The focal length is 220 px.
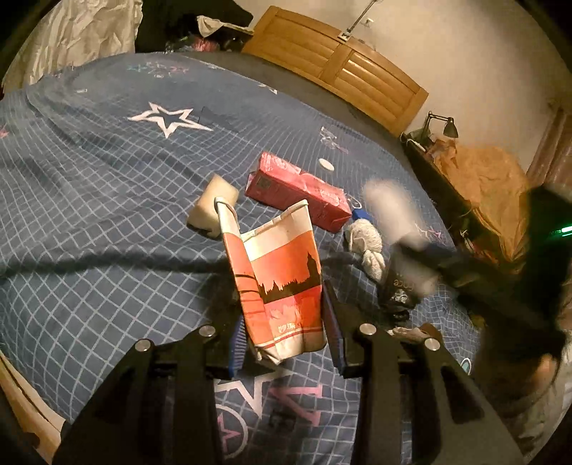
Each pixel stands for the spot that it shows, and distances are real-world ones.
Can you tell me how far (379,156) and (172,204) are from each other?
74.5 cm

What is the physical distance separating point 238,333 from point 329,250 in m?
0.184

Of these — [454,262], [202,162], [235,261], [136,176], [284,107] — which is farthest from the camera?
[284,107]

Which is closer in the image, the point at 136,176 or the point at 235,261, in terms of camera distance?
the point at 235,261

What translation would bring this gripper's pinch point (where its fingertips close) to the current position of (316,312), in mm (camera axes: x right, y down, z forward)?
(15, 4, -24)

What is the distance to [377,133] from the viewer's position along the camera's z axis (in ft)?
3.812

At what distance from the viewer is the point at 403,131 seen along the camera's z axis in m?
1.492

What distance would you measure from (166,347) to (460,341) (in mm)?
418

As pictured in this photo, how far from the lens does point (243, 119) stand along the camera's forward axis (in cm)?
40.1

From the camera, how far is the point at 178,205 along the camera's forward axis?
19.1 centimetres

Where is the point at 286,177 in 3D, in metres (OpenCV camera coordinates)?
(-0.002, -0.066, 0.243)

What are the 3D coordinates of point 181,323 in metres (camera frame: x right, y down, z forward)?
(-0.072, 0.058, 0.127)

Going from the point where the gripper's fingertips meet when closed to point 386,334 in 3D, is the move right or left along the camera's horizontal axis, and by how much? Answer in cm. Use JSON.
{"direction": "right", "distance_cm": 3.7}

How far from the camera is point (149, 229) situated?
156 mm

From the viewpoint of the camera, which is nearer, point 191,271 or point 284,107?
point 191,271

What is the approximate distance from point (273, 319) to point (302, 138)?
1.502 feet

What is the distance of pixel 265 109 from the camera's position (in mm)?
502

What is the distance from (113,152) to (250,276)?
0.774 feet

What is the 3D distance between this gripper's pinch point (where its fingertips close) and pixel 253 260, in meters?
0.029

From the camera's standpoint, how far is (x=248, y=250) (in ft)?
0.415

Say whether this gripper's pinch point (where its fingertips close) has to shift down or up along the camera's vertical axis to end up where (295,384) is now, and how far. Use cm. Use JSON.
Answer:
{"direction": "down", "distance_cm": 7.3}

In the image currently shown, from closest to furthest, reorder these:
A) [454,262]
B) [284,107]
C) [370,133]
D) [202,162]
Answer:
[454,262]
[202,162]
[284,107]
[370,133]

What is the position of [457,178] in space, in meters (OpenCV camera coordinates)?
(1.181, -0.402, 1.151)

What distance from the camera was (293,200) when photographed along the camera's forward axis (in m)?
0.251

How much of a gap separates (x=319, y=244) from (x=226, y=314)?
0.175 meters

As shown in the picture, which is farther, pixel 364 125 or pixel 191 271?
pixel 364 125

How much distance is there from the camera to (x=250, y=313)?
9.3cm
